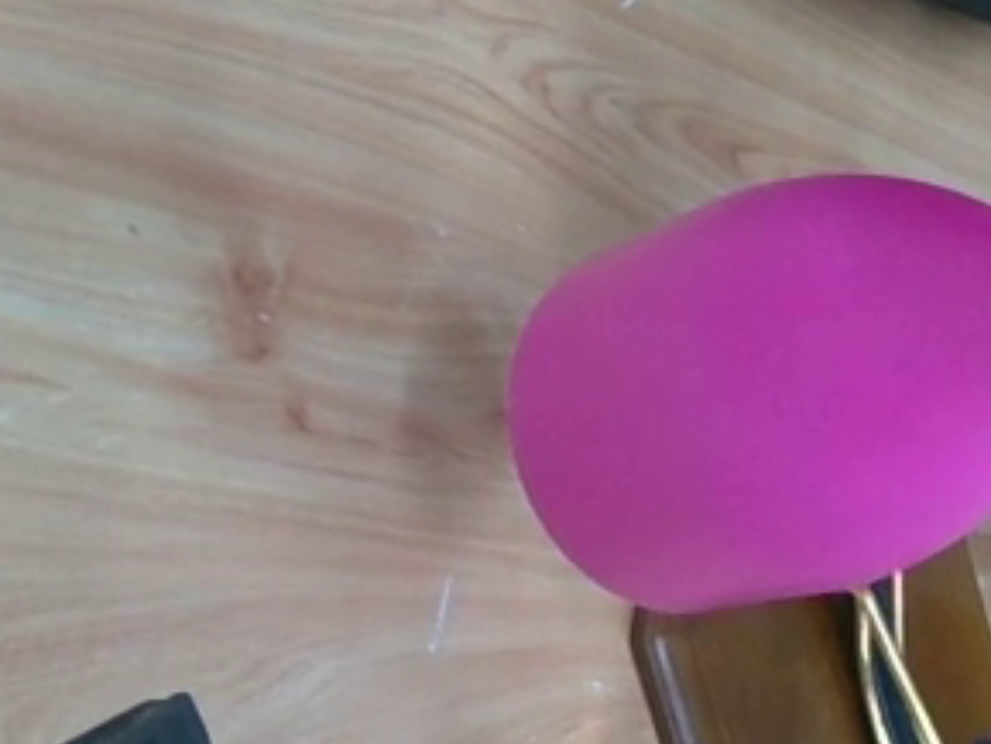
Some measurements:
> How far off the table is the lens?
The camera is at 0.334 meters.
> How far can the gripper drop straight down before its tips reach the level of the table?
The drop is 0.206 meters.
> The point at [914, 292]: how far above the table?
It's 0.187 meters up.
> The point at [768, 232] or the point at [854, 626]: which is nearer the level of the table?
The point at [854, 626] is lower.
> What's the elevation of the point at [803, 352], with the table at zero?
Its height is 0.172 meters.
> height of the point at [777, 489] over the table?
Its height is 0.160 meters.
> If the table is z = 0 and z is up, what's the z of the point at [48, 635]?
Its height is 0.000 meters.
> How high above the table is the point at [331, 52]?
It's 0.000 meters up.
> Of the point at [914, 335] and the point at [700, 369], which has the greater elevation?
The point at [914, 335] is higher.
